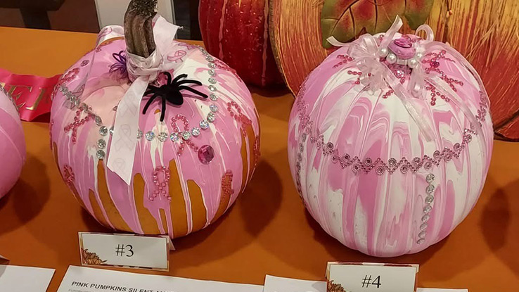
What's the z-distance of the pink ribbon bow at 418,78 from the camera? (in centimetres) 93.5 centimeters
Estimate depth: the white ribbon bow at 136,96. (in centimetres) 95.7 centimeters
Depth of the pink painted pumpkin at 389,142 from the viewer? (in centimetres) 92.3 centimeters
How far away does the number card at 372,279 sit from the point where this was shot? (in centimetres) 99.7 centimeters
How far away does the point at 430,259 sit from the point where this was shot? (in centimetres) 106.0 centimeters
Roughly how far is the number card at 372,279 from the white ribbon bow at 136,96 in the actual scene? (in centimetres) 32.0 centimeters
What distance is the point at 315,167 from the camera at? (in centimetres) 96.2 centimeters
